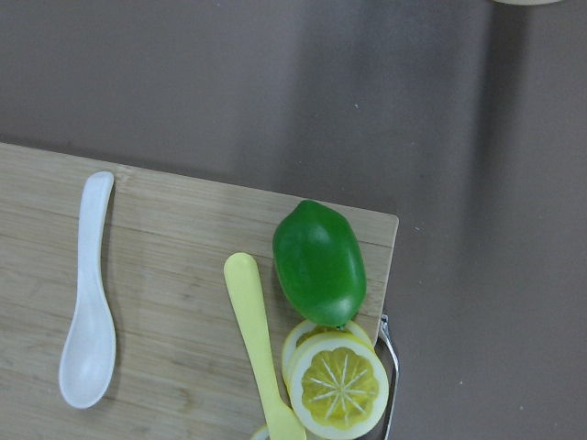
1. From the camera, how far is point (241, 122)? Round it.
approximately 30 centimeters
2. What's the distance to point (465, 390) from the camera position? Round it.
approximately 27 centimeters
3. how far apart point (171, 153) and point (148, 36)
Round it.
approximately 9 centimeters
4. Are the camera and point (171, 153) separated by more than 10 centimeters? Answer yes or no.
yes
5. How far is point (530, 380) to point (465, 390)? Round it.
approximately 4 centimeters
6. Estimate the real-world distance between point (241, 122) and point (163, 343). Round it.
approximately 16 centimeters
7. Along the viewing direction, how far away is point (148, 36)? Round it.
approximately 31 centimeters
